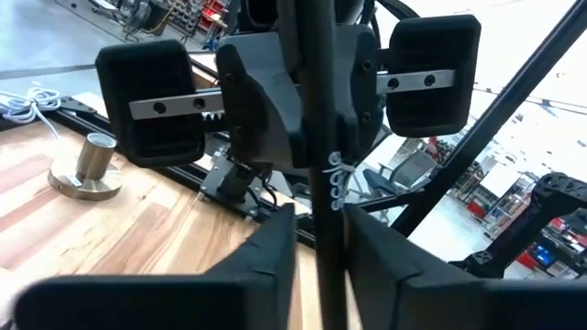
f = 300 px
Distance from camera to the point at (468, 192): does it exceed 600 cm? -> Nope.
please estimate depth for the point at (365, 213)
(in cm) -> 9.5 cm.
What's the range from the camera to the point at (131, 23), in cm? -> 473.7 cm.
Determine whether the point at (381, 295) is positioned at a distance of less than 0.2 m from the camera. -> Yep.
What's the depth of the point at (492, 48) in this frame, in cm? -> 333.6 cm.
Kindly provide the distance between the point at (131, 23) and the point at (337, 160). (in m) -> 5.832 m.
